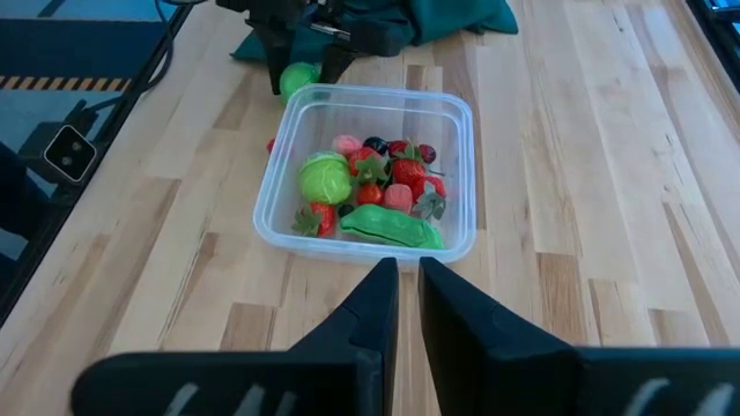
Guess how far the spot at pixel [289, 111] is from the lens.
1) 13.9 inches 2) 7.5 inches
1) 13.9 inches

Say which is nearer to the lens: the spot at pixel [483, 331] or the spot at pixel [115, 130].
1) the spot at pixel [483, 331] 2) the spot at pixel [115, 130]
1) the spot at pixel [483, 331]

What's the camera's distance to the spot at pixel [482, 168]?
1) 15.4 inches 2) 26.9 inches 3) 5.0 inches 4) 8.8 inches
1) 15.4 inches

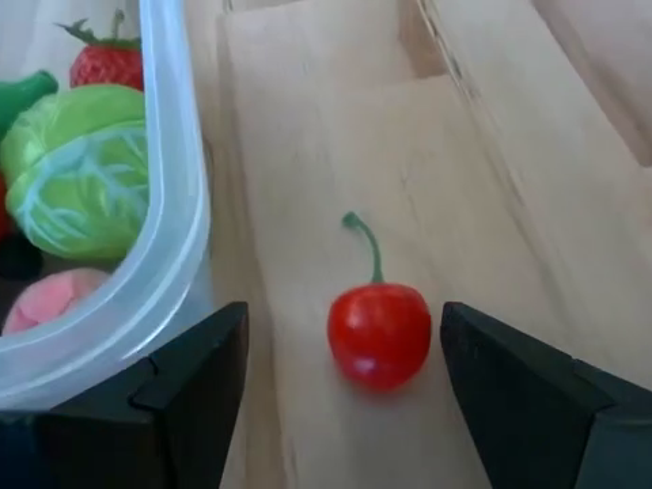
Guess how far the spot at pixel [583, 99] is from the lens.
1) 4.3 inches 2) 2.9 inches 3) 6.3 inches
3) 6.3 inches

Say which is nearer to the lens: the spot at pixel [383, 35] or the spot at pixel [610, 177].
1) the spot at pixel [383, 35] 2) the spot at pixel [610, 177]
2) the spot at pixel [610, 177]

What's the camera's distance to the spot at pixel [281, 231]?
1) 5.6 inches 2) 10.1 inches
1) 5.6 inches

